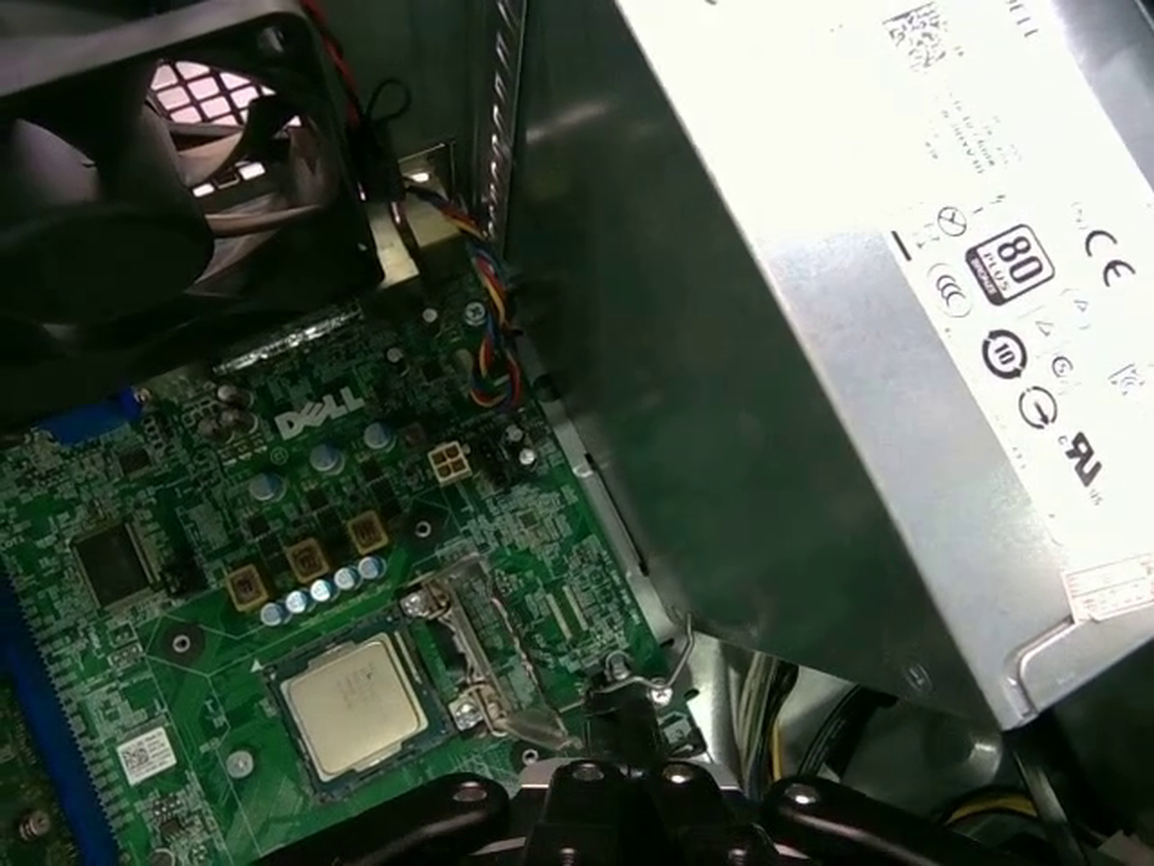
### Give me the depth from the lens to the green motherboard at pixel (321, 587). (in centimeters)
about 21 cm

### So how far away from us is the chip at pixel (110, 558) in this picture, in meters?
about 0.20 m

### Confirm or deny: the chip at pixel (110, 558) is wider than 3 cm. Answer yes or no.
no

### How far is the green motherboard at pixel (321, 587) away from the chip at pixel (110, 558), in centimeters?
about 6 cm

